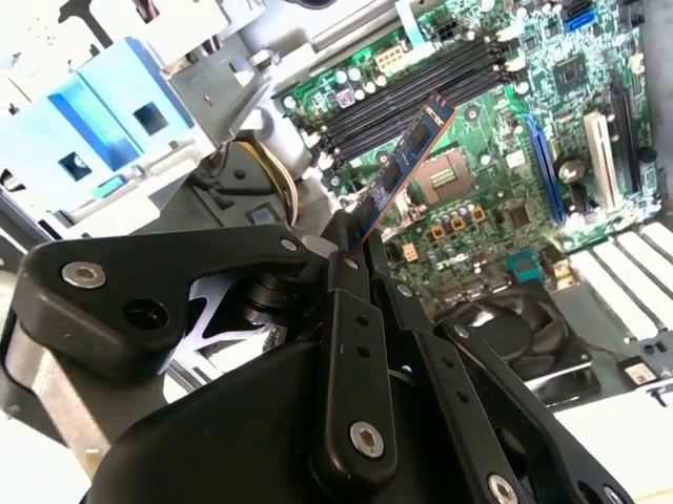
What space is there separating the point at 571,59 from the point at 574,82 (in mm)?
17

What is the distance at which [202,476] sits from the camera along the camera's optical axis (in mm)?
54

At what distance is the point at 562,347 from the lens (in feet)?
0.919

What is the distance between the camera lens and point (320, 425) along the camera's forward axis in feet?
0.210

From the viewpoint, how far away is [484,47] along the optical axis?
0.286 m

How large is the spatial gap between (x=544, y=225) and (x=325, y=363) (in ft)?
1.150

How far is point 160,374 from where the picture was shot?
7.2cm

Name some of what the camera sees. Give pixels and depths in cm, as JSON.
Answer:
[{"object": "ram", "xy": [411, 151], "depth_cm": 13.6}, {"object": "processor socket", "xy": [442, 173], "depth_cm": 34.2}]

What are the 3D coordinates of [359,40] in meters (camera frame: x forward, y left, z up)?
(0.297, -0.017, 0.152)

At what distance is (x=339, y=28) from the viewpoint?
0.975ft

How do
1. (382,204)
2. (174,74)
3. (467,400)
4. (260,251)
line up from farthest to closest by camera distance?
(174,74), (382,204), (260,251), (467,400)

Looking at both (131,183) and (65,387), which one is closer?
(65,387)

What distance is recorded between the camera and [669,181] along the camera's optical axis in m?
0.335

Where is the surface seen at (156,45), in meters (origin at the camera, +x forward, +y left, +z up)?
(0.161, 0.070, 0.081)

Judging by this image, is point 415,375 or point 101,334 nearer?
point 101,334

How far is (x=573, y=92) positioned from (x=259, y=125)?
23.4 cm

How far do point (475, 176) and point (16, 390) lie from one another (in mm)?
332

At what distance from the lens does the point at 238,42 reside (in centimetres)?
28.0
